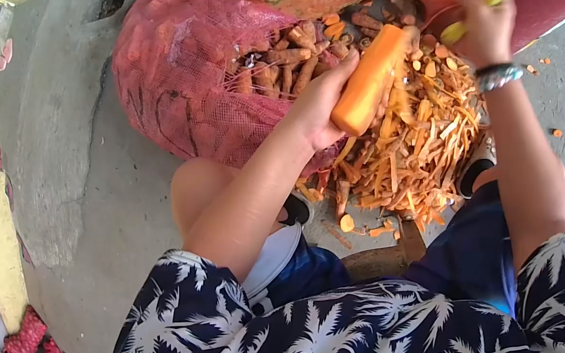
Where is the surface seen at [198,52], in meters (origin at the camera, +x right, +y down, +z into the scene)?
(-0.207, -0.283, 0.633)

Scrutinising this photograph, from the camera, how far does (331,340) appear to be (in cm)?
20.5

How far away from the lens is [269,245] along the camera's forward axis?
0.39 m

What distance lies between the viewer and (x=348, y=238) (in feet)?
2.62

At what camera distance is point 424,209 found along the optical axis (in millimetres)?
717

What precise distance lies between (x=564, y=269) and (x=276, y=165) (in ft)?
0.99

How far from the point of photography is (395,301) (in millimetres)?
257

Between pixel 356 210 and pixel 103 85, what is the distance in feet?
3.70

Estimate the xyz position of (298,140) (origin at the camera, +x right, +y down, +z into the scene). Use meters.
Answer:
(0.017, -0.037, 0.303)

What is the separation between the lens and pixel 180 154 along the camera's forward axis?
733 millimetres

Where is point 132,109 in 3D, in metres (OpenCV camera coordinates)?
(-0.414, -0.166, 0.711)

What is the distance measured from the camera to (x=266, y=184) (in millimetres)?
309

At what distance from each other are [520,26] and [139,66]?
0.88 m

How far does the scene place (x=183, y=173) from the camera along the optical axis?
1.295 ft

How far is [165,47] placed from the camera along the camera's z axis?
0.64 metres

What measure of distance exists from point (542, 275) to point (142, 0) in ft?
3.48

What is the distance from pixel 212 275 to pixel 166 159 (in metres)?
0.80

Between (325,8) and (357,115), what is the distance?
0.54 metres
